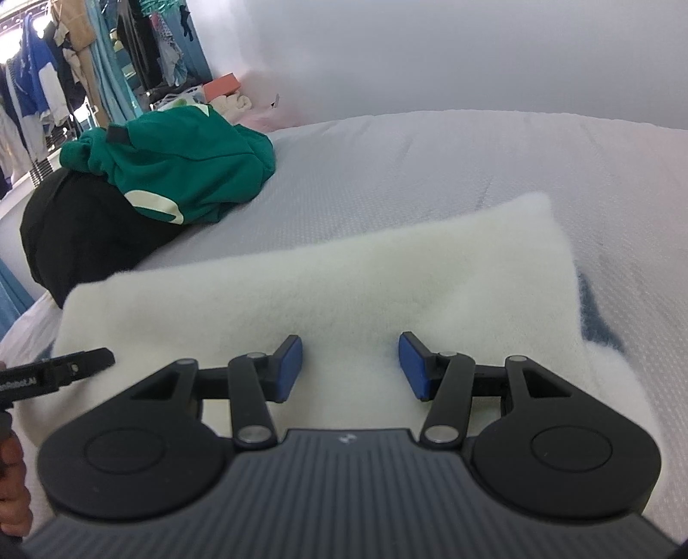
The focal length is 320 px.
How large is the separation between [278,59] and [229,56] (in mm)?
444

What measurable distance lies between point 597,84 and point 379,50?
106.2 cm

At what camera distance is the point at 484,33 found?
3.426 feet

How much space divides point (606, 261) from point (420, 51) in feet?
4.824

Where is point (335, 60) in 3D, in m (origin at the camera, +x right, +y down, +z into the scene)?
(-0.094, -1.126, 1.465)

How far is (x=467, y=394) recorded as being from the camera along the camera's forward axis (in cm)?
7.4

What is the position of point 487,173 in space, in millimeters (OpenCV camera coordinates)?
(166, -118, 357)

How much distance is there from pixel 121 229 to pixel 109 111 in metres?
1.273

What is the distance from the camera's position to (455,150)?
0.437m

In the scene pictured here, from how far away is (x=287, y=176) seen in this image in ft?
1.783

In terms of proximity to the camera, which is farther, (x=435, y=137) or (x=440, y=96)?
(x=440, y=96)

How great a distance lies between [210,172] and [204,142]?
0.250ft

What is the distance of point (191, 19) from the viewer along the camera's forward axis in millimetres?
1418

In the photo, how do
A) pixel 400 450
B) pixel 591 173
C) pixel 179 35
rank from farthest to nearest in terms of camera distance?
1. pixel 179 35
2. pixel 591 173
3. pixel 400 450

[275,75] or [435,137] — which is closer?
[435,137]

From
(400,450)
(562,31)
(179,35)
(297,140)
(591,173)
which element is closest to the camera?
(400,450)

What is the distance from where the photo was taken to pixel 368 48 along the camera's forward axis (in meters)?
1.346

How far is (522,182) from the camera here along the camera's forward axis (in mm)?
320

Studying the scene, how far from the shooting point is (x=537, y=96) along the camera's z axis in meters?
1.115

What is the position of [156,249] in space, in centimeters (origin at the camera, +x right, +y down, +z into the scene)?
(-34.4, -3.5, 48.7)

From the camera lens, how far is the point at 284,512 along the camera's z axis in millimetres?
38

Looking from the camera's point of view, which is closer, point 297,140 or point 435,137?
point 435,137

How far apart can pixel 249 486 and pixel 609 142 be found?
0.571m
